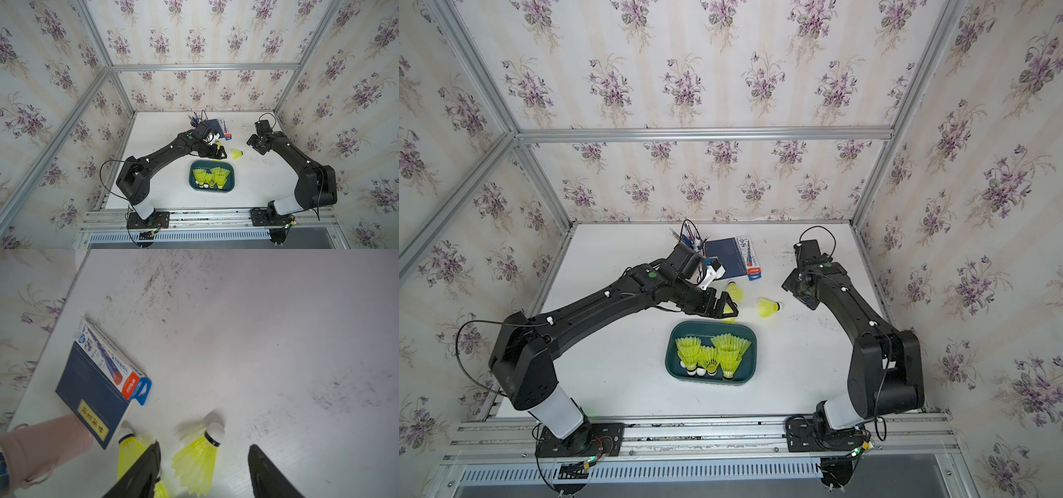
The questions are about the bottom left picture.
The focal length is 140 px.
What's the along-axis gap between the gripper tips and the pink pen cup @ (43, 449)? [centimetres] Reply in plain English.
Ignoring sideways offset, the pink pen cup @ (43, 449) is ahead of the fingertips along the gripper's axis by 9.7 cm.
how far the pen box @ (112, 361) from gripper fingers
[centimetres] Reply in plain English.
The gap between the jaw tips and the pen box @ (112, 361) is about 23.7 cm.
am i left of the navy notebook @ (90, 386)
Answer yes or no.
No.
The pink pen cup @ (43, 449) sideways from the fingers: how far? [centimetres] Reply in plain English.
With respect to the gripper tips, the lateral displacement of the pink pen cup @ (43, 449) is 27.5 cm to the left.
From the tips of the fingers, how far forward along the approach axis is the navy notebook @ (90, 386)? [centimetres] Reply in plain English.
Along where the gripper points, the separation between its tips and the navy notebook @ (90, 386) is 18.2 cm.
